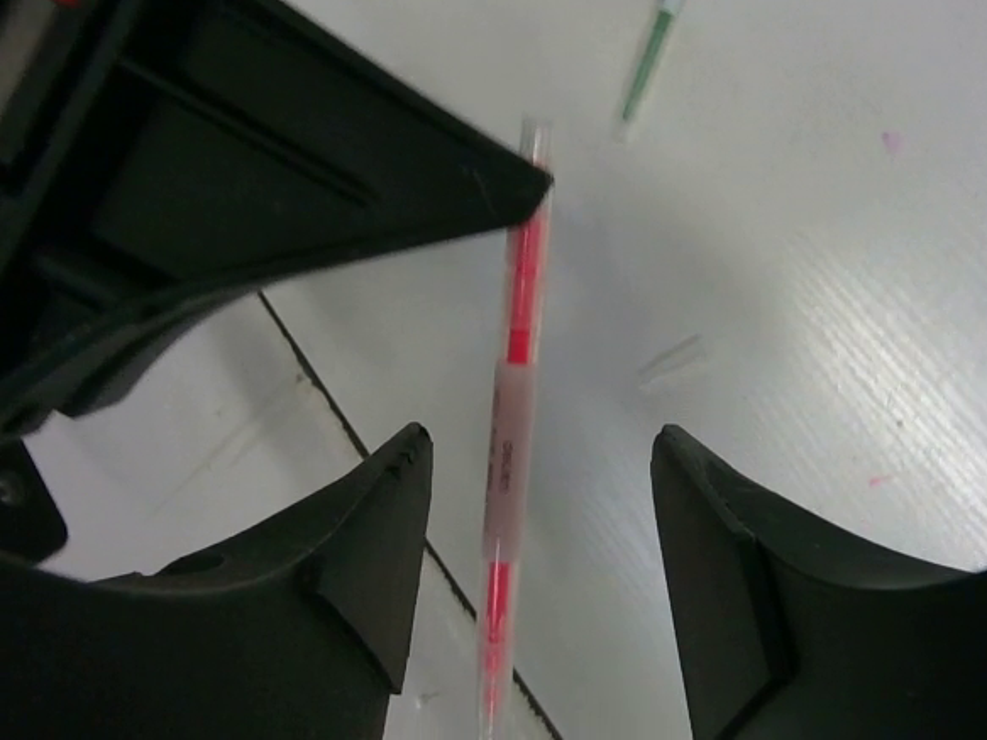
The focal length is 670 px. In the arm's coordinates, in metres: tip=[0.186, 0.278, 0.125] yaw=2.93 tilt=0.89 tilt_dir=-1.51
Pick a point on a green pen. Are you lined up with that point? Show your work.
Green pen: at (652, 58)
Where the gripper would land, going straight down: (648, 393)
Error right in the picture: about 0.003 m
Error up in the picture: about 0.139 m
Picture right, in the arm's axes = (cos(yaw), sin(yaw)) = (cos(2.93), sin(2.93)) = (-0.978, 0.210)
Picture up, in the arm's axes = (-sin(yaw), cos(yaw)) = (-0.210, -0.978)
Move = error right * picture right + error up * picture up = 0.003 * (-0.978, 0.210) + 0.139 * (-0.210, -0.978) = (-0.032, -0.135) m
New position = tip + move = (0.186, 0.278) + (-0.032, -0.135) = (0.154, 0.143) m
Length of the move = sqrt((-0.032)^2 + (-0.135)^2) = 0.139 m
Lined up (within 0.02 m)? 0.139 >= 0.02, so no
